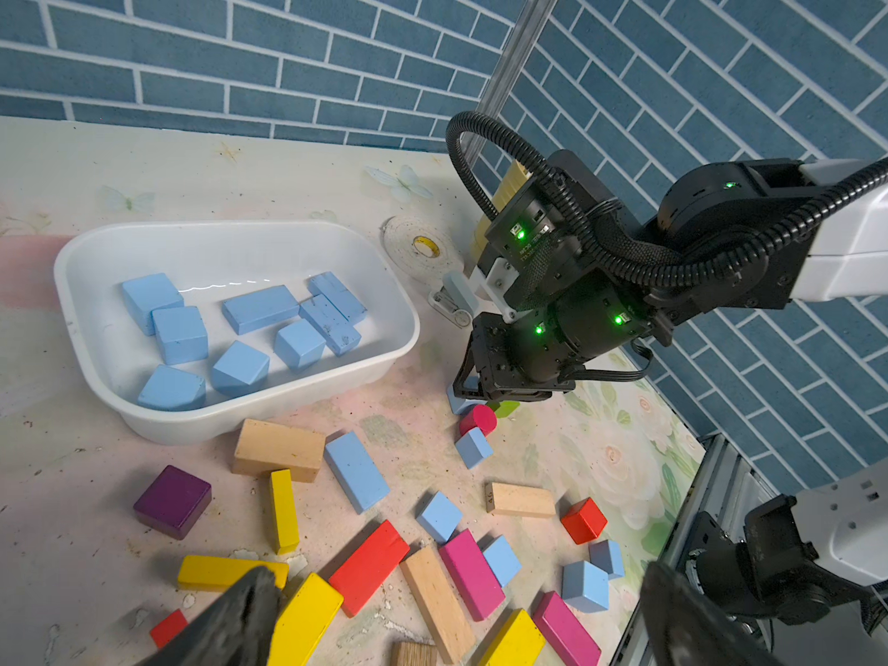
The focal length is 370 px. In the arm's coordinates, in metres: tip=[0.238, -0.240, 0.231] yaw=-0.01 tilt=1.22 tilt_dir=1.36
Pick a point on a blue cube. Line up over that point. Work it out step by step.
Blue cube: pixel (149, 292)
Spot straight below the gripper: (309, 641)
Gap right in the image ≈ -0.171 m
Gap up in the image ≈ 0.200 m
Image right, in the arm's axes = (cos(yaw), sin(yaw)) = (cos(-0.01), sin(-0.01)) = (1.000, -0.010)
Image up, in the arm's axes = (-sin(yaw), cos(yaw)) = (0.010, 1.000)
Move = gap right × image right + gap up × image up = -0.171 × (1.000, -0.010) + 0.200 × (0.010, 1.000) = (-0.169, 0.202) m
Goal = tip + move = (0.238, -0.240) + (-0.169, 0.202) = (0.069, -0.038) m
Length of the move = √((-0.169)² + 0.202²) = 0.263 m
Lined up already (within 0.02 m)? 0.263 ≥ 0.02, so no
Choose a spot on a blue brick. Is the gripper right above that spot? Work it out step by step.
Blue brick: pixel (363, 484)
Spot straight below the gripper: (309, 641)
Gap right in the image ≈ 0.022 m
Gap up in the image ≈ 0.100 m
Image right, in the arm's axes = (cos(yaw), sin(yaw)) = (cos(-0.01), sin(-0.01)) = (1.000, -0.010)
Image up, in the arm's axes = (-sin(yaw), cos(yaw)) = (0.010, 1.000)
Move = gap right × image right + gap up × image up = 0.022 × (1.000, -0.010) + 0.100 × (0.010, 1.000) = (0.023, 0.100) m
Goal = tip + move = (0.238, -0.240) + (0.023, 0.100) = (0.261, -0.140) m
Length of the move = √(0.023² + 0.100²) = 0.103 m
Lined up (within 0.02 m)? 0.103 ≥ 0.02, so no
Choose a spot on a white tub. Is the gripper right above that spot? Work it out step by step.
White tub: pixel (222, 260)
Spot straight below the gripper: (309, 641)
Gap right in the image ≈ -0.139 m
Gap up in the image ≈ 0.255 m
Image right, in the arm's axes = (cos(yaw), sin(yaw)) = (cos(-0.01), sin(-0.01)) = (1.000, -0.010)
Image up, in the arm's axes = (-sin(yaw), cos(yaw)) = (0.010, 1.000)
Move = gap right × image right + gap up × image up = -0.139 × (1.000, -0.010) + 0.255 × (0.010, 1.000) = (-0.136, 0.256) m
Goal = tip + move = (0.238, -0.240) + (-0.136, 0.256) = (0.102, 0.016) m
Length of the move = √((-0.136)² + 0.256²) = 0.290 m
Lined up (within 0.02 m)? 0.290 ≥ 0.02, so no
